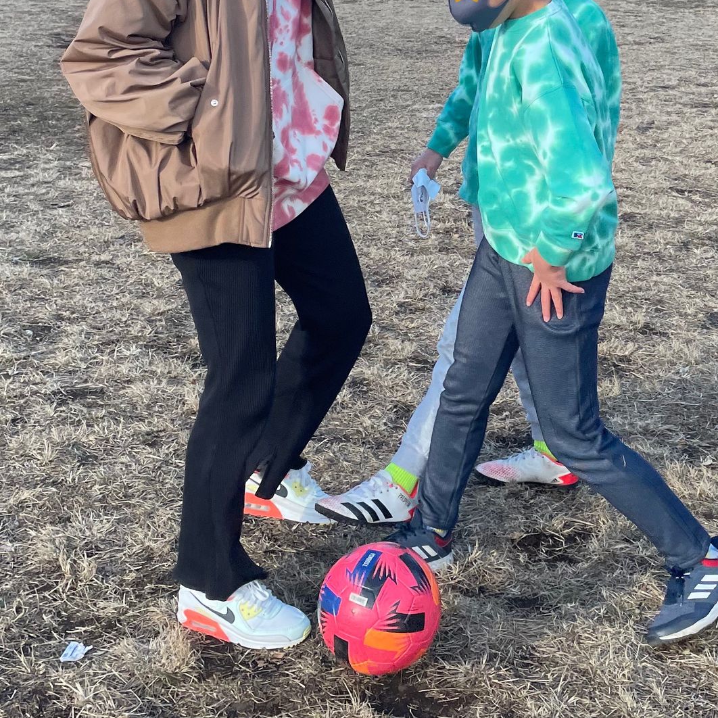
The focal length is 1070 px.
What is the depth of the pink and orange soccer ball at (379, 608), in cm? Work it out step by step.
Endpoints: (379, 542), (379, 675)
Physical span ≈ 29.0 cm
Span in pixels = 675 - 542 = 133 px
Depth = focal length * physical span / span in pixels = 1070 * 29.0 / 133 = 233.3 cm
